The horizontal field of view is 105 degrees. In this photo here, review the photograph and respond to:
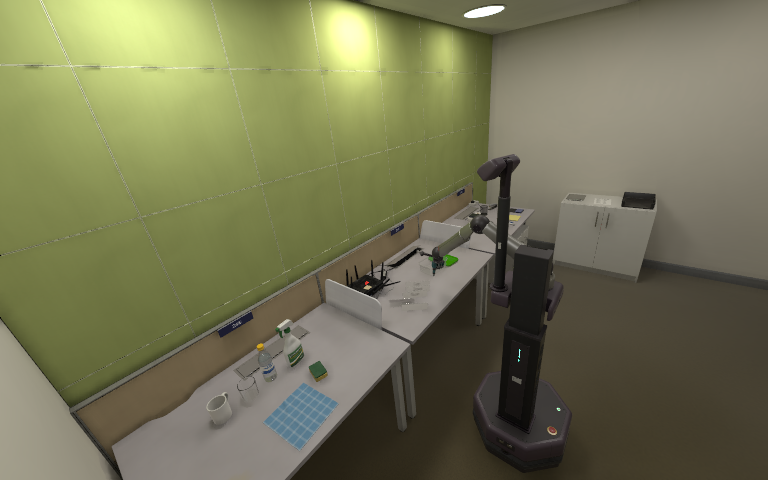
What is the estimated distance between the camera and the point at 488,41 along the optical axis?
343.1 centimetres

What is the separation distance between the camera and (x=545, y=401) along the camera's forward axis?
1792 mm

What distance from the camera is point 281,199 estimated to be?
176.3cm

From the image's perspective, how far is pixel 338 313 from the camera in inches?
77.67

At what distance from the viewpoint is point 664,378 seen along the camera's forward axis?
2127 millimetres

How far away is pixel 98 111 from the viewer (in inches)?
43.70

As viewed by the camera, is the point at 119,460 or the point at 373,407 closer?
the point at 119,460

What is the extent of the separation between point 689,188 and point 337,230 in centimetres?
345.9

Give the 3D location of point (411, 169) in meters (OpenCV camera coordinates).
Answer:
(0.251, -0.644, 2.726)

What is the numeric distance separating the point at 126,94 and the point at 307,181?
90.9cm

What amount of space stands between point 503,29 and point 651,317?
10.677 feet

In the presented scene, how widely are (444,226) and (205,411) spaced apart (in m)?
2.11

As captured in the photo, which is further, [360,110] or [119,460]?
[360,110]

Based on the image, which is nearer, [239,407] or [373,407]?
[239,407]

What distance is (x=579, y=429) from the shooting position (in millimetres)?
1870

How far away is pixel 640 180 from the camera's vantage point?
10.317 ft

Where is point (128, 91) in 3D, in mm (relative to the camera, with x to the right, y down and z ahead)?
(-996, -579, 1163)

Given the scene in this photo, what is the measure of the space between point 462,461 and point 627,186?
3.23m

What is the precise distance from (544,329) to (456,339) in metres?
1.33

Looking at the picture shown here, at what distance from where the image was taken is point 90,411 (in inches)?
47.96

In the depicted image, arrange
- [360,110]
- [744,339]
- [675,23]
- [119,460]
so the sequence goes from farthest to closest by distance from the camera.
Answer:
[675,23] > [744,339] > [360,110] > [119,460]

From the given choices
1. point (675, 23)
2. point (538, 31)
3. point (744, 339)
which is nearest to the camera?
point (744, 339)

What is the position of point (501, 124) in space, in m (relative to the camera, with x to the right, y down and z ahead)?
(1.495, -1.470, 3.795)
